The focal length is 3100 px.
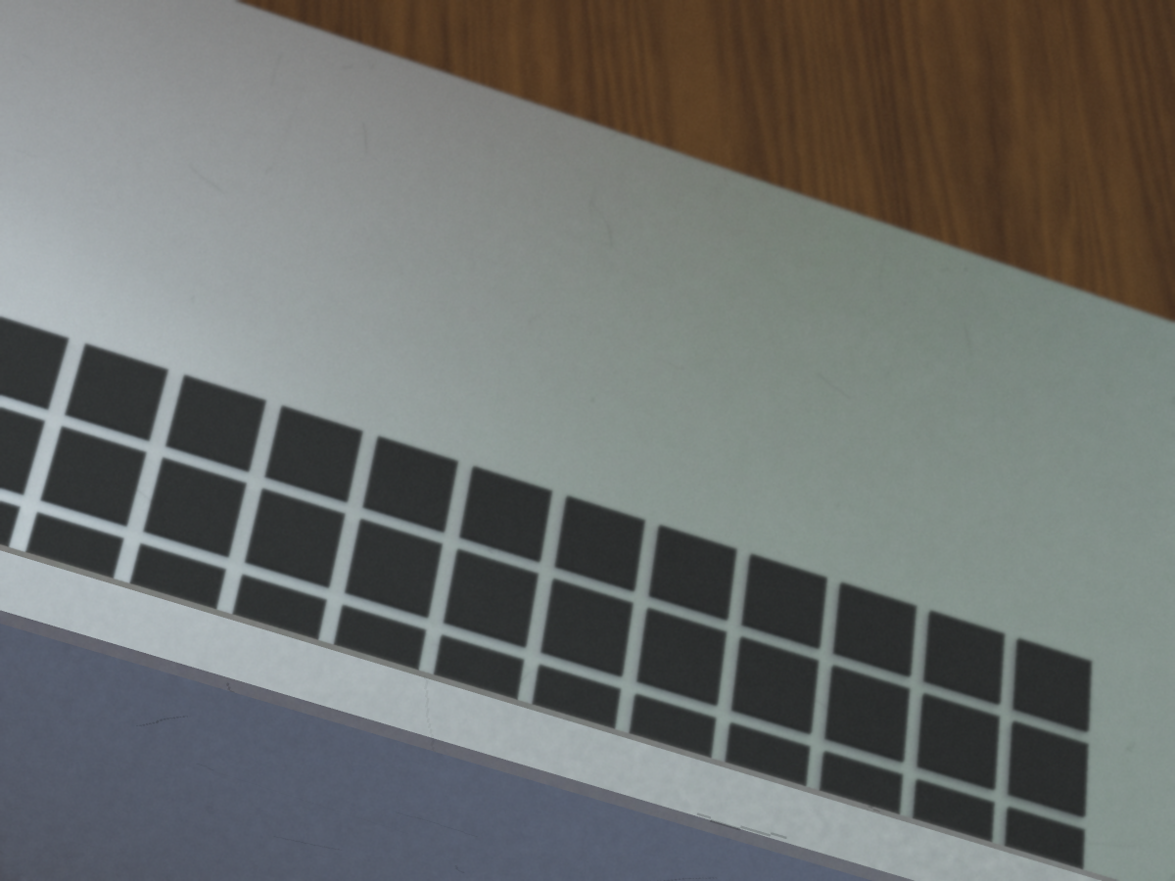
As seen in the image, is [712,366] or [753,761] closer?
[753,761]

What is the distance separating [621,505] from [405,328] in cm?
5.4

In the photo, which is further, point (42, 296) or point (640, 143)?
point (640, 143)

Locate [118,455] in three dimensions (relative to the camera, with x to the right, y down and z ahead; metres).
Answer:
(-0.085, 0.003, 0.559)

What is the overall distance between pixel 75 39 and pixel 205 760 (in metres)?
0.30

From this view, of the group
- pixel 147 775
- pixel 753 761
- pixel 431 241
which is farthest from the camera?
pixel 431 241

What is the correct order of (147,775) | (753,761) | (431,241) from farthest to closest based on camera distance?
(431,241) > (753,761) > (147,775)

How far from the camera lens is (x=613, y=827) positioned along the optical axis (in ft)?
1.08

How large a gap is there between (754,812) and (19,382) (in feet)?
0.88

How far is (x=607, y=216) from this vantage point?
0.63 metres

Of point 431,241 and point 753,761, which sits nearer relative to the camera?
point 753,761

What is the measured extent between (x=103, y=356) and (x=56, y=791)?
8.76 inches

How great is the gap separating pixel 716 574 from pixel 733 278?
72mm

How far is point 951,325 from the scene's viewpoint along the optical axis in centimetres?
64.7

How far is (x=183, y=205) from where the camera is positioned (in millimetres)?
595

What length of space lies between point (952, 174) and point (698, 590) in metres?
0.14

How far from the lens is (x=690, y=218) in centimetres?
63.8

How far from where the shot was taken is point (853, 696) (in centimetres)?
58.7

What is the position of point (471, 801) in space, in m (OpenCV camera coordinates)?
(-0.012, 0.038, 0.329)

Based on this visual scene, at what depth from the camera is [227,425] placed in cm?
57.1

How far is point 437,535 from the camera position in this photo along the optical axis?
22.65 inches

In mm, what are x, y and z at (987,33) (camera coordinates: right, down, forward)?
(92, -94, 715)

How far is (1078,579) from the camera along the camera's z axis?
2.044 ft
